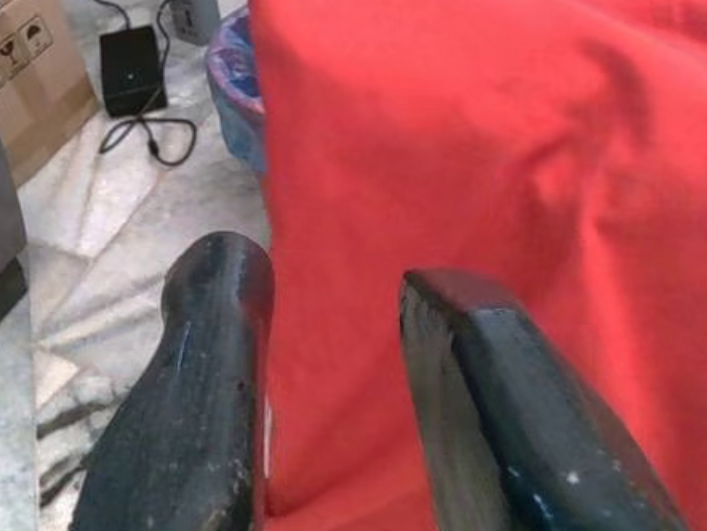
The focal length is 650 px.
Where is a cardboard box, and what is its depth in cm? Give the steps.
Location: (23, 51)
Opposite edges: (5, 1), (58, 147)
Span in the image = sqrt((58 - 5)^2 + (147 - 1)^2) = 155 px
Real span: about 22.3 cm
Distance from the camera = focal length * real span / span in the image = 650 * 22.3 / 155 = 93.5 cm
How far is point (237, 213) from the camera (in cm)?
89.3
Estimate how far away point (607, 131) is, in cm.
26.4
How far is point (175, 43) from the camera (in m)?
1.158
